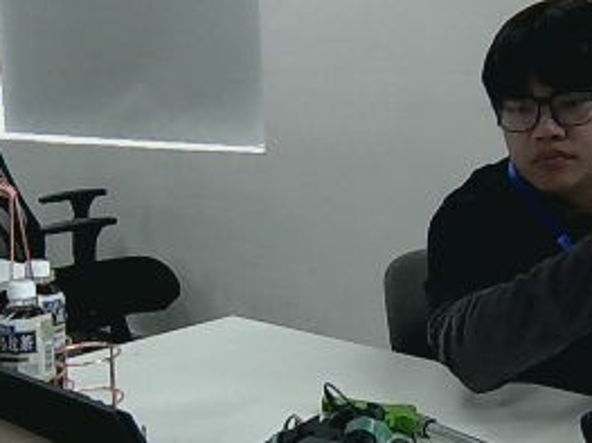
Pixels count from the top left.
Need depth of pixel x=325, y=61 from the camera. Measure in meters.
Its depth is about 3.163 meters.
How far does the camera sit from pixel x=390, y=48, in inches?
117.5 inches or so.
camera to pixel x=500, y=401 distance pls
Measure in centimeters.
Looks like 132.7 centimeters.
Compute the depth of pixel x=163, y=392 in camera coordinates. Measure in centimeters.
Somewhere near 143.6 centimeters.
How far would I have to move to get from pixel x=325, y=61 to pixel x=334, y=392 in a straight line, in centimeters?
That's roughly 218.0 centimeters.
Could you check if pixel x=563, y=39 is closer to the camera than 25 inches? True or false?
false
